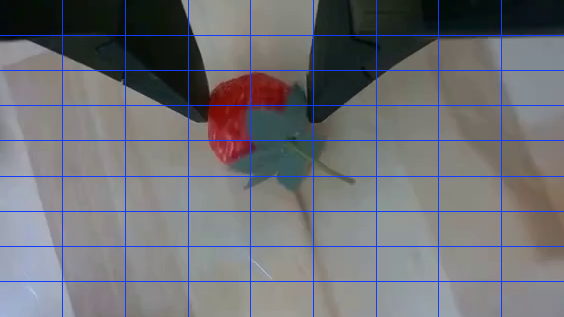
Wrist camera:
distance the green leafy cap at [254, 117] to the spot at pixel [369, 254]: 63 millimetres.
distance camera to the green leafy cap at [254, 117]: 102 millimetres.
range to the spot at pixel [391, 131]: 118 millimetres.
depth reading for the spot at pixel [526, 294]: 111 millimetres.
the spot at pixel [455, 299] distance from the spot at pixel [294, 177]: 70 millimetres.
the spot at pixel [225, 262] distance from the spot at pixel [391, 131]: 77 millimetres.
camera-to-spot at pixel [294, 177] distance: 117 millimetres.
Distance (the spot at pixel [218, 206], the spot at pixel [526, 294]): 112 millimetres.
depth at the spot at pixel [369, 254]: 115 millimetres.
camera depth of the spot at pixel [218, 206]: 120 millimetres.
